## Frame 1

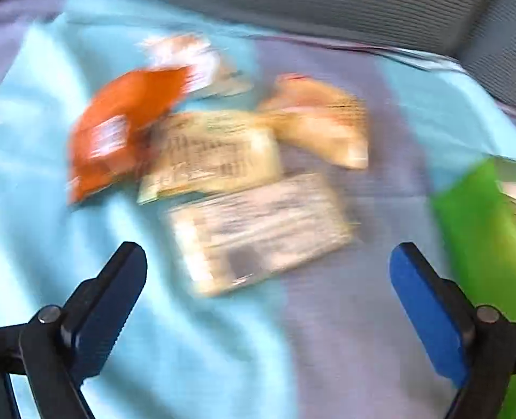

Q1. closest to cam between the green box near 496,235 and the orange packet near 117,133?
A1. The orange packet.

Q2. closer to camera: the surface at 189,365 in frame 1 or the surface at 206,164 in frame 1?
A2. The surface at 189,365 in frame 1.

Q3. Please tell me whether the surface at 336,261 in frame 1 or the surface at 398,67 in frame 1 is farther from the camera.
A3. The surface at 398,67 in frame 1.

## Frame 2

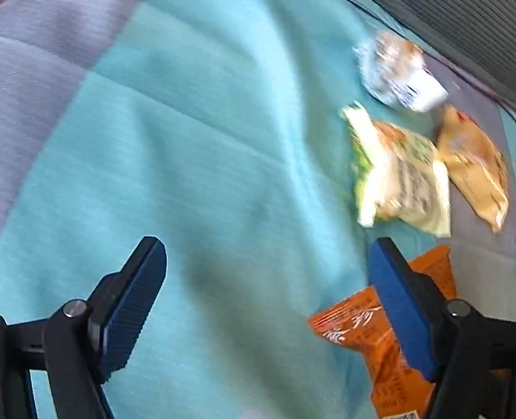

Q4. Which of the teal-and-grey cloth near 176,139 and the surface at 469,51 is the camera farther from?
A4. The surface at 469,51.

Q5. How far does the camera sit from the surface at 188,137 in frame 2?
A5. 15.7 centimetres.

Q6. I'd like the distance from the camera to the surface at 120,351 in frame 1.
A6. 16.0 centimetres.

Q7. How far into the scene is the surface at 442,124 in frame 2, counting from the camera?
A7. 25.2 centimetres.

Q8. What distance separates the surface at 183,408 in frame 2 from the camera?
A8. 12.5 centimetres.

